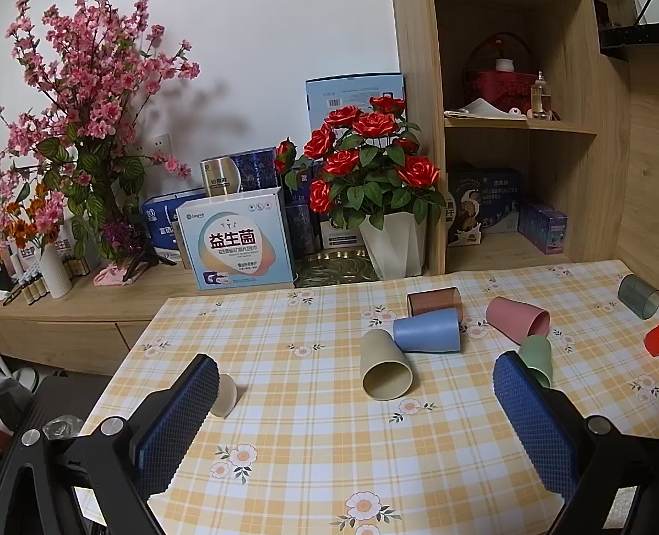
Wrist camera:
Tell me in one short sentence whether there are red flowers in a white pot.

Yes, there are red flowers in a white pot.

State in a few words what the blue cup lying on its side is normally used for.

Holding drinks

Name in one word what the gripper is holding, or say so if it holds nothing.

Nothing

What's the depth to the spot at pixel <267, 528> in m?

0.300

